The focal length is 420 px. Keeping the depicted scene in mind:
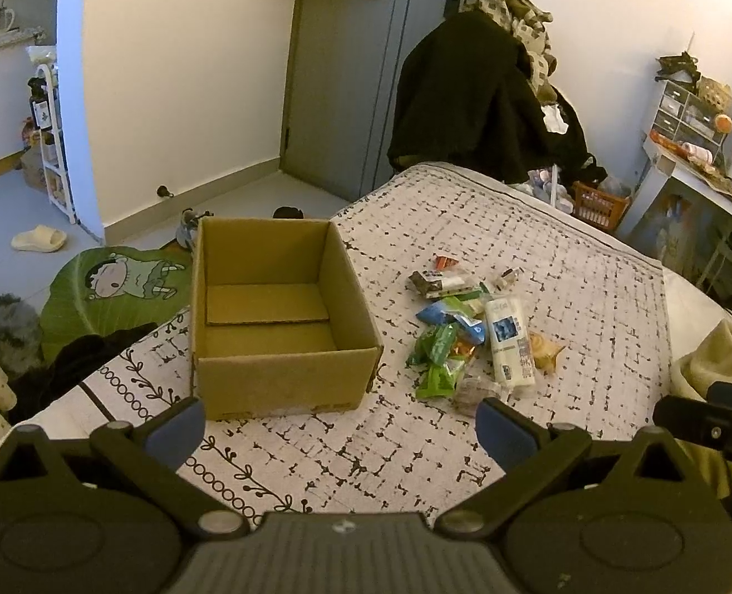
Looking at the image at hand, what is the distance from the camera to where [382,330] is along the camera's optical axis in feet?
1.545

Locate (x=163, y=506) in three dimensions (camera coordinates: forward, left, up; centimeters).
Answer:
(5.9, 3.4, -3.6)

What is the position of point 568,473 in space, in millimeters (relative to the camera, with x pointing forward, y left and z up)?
(75, -44, -37)

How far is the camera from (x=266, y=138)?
1648 mm

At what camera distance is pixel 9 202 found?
1.281 meters

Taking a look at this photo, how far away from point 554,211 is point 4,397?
1.071m

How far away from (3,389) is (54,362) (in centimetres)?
27.6

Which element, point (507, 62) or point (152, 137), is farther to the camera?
point (152, 137)

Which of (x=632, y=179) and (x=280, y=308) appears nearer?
(x=280, y=308)

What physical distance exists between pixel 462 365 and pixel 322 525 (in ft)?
1.246

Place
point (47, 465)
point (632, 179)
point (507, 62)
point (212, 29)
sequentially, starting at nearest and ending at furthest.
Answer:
point (47, 465), point (507, 62), point (632, 179), point (212, 29)

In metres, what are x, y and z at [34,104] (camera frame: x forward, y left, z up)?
(0.962, 1.123, 0.672)

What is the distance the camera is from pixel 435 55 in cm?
82.2

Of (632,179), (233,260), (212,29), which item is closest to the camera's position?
(233,260)

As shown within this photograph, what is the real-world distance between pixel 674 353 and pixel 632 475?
60.2cm

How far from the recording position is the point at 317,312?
463 mm

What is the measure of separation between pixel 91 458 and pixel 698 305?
0.921m

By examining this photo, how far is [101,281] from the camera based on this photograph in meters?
1.050

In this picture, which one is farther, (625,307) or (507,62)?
(507,62)

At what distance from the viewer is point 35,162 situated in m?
1.313

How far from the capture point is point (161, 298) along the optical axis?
104.9 centimetres

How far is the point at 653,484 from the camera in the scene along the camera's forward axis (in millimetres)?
59

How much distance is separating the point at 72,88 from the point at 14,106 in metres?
1.096
